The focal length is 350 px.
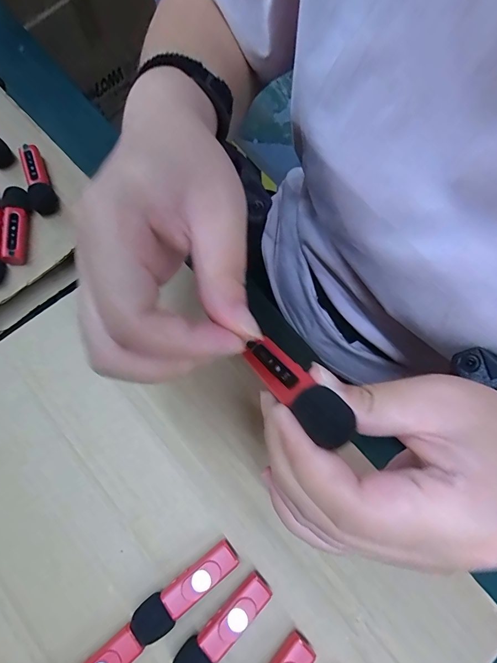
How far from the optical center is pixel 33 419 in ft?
0.723

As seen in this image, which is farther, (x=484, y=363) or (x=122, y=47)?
(x=122, y=47)

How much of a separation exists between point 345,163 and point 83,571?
298mm

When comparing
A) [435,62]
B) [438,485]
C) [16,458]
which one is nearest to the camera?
[438,485]

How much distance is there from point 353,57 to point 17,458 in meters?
0.305

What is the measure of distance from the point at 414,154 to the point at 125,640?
308 mm

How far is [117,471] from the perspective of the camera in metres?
0.215

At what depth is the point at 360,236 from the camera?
0.253 metres

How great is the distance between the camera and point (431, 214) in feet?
0.693

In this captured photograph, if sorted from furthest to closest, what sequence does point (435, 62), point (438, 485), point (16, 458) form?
point (16, 458) → point (435, 62) → point (438, 485)

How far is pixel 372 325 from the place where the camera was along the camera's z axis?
33.0cm

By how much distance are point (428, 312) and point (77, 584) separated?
0.902 feet

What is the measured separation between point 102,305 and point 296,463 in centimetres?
9.0

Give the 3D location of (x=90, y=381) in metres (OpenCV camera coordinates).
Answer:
(-0.107, 0.034, 0.231)

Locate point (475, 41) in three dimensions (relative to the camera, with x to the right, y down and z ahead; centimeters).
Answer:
(10.1, -12.8, 17.3)

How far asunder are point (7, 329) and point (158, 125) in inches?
8.74

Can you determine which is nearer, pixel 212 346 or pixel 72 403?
pixel 212 346

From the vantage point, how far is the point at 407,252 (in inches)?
9.06

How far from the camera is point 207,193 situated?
139 mm

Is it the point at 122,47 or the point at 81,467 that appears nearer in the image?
the point at 81,467

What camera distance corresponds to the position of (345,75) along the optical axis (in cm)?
21.2

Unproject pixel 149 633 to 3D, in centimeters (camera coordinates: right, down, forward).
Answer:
(-5.4, 16.4, 17.9)

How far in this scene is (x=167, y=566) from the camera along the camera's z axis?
0.655ft
